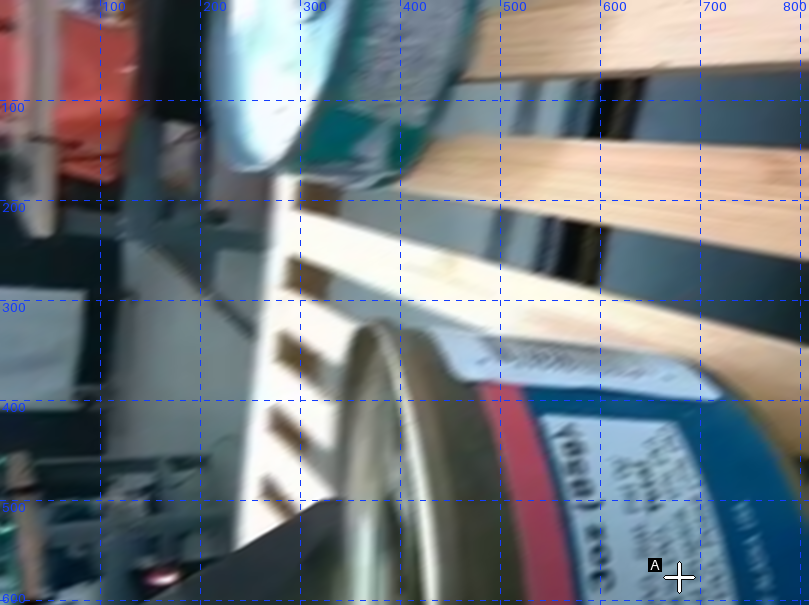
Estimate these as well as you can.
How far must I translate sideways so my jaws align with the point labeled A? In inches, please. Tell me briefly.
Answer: Probably 0.4 inches to the right.
